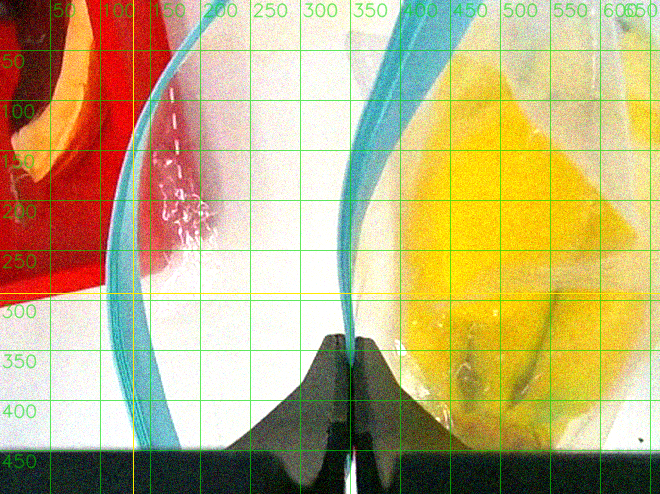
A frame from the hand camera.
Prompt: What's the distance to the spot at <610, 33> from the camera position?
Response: 277 millimetres, roughly.

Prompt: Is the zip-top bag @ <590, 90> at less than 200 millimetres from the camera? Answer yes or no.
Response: no

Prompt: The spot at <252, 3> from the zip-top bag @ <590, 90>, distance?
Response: ~205 millimetres

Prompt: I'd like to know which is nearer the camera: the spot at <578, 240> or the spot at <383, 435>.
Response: Should be the spot at <383, 435>.

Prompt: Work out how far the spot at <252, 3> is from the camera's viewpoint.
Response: Estimated at 361 millimetres.

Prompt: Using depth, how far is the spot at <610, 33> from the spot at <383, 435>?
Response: I'd say 266 millimetres.

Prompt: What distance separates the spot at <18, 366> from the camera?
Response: 471 millimetres from the camera.

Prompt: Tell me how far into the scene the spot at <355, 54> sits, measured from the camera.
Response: Roughly 337 millimetres from the viewpoint.

